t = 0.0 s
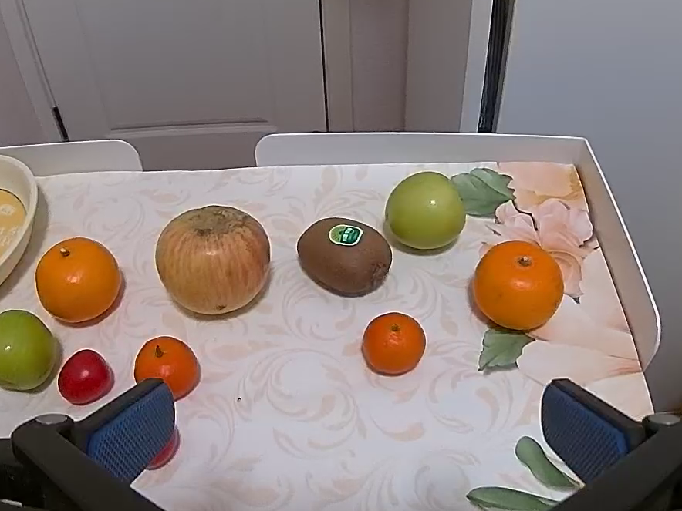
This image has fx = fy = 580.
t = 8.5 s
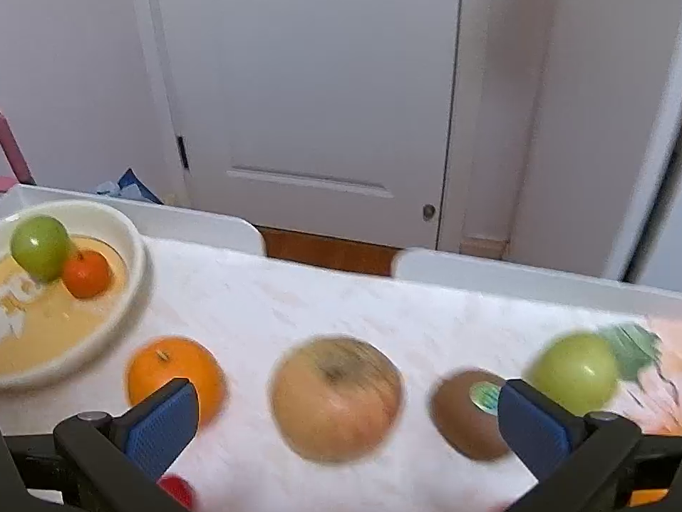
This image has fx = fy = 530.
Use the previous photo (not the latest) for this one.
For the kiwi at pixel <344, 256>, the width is 0.065 metres.
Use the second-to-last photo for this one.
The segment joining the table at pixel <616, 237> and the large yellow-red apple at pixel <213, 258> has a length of 0.278 metres.
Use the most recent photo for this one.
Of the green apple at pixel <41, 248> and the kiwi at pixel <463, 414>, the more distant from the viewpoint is the green apple.
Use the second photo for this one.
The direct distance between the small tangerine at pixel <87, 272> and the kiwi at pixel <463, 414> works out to 0.292 metres.
